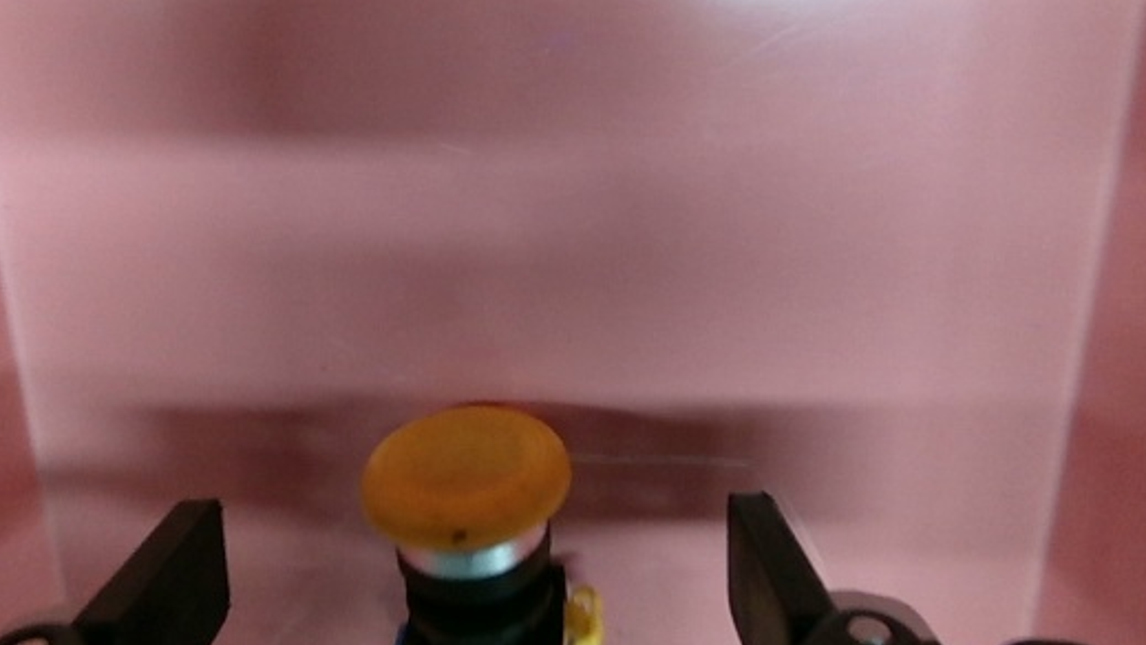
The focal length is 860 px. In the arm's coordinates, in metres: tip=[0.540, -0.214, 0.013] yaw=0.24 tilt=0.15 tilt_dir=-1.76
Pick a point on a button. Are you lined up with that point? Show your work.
Button: pixel (467, 484)
Going straight down, the gripper lands at: (478, 522)
Gap right in the picture ≈ -0.001 m
Gap up in the picture ≈ 0.012 m
Picture right, in the arm's axes = (cos(yaw), sin(yaw)) = (cos(0.24), sin(0.24)) = (0.971, 0.238)
Picture up, in the arm's axes = (-sin(yaw), cos(yaw)) = (-0.238, 0.971)
Move = gap right · picture right + gap up · picture up = -0.001 · (0.971, 0.238) + 0.012 · (-0.238, 0.971) = (-0.004, 0.011) m
Goal = tip + move = (0.540, -0.214) + (-0.004, 0.011) = (0.536, -0.203) m
Length of the move = √((-0.004)² + 0.011²) = 0.012 m
Lined up (within 0.02 m)? 0.012 < 0.02, so yes
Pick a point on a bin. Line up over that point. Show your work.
Bin: pixel (553, 120)
Going straight down, the gripper lands at: (478, 522)
Gap right in the picture ≈ 0.014 m
Gap up in the picture ≈ 0.076 m
Picture right, in the arm's axes = (cos(yaw), sin(yaw)) = (cos(0.24), sin(0.24)) = (0.971, 0.238)
Picture up, in the arm's axes = (-sin(yaw), cos(yaw)) = (-0.238, 0.971)
Move = gap right · picture right + gap up · picture up = 0.014 · (0.971, 0.238) + 0.076 · (-0.238, 0.971) = (-0.004, 0.077) m
Goal = tip + move = (0.540, -0.214) + (-0.004, 0.077) = (0.536, -0.137) m
Length of the move = √((-0.004)² + 0.077²) = 0.077 m
Lined up already (within 0.02 m)? 0.077 ≥ 0.02, so no
